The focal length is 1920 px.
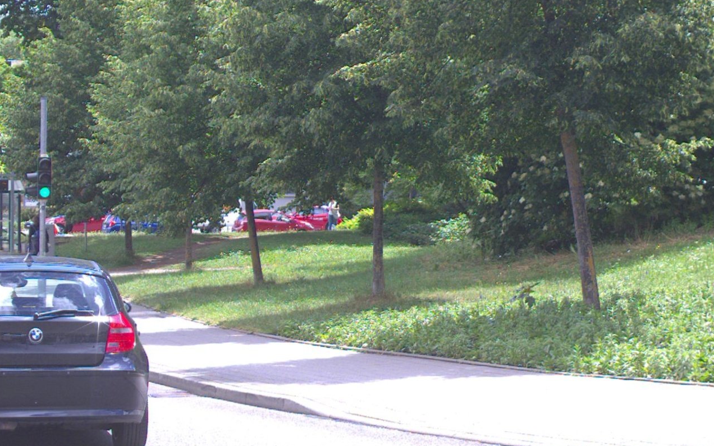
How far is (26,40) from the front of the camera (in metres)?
69.2

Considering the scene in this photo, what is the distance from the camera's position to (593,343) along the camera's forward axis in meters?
21.4

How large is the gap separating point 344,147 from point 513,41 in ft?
31.0

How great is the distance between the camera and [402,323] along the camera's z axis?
86.3ft

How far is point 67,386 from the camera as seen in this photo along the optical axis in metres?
12.7

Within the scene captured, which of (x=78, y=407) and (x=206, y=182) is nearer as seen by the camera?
(x=78, y=407)

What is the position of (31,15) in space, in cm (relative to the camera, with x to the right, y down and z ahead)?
(-1179, -745, 6944)

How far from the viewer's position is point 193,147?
3903 centimetres

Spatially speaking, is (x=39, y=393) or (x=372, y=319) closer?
(x=39, y=393)

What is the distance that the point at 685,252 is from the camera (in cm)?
3338

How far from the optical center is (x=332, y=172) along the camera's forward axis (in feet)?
106

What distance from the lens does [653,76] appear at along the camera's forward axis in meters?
22.5

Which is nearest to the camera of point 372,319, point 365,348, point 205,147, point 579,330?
point 579,330

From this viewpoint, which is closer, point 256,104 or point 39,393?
point 39,393

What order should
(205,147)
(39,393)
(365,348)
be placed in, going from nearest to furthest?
(39,393), (365,348), (205,147)

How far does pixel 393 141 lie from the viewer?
102 ft

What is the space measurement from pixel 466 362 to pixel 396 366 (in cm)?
93

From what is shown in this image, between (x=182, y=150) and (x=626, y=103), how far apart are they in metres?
16.9

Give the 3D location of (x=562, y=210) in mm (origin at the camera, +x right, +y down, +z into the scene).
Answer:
(4035, -244, 37785)

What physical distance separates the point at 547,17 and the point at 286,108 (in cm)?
731

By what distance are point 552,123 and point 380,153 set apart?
21.0 feet

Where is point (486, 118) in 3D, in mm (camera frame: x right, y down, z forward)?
(1684, -1355, 25096)

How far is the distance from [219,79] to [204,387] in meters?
19.2
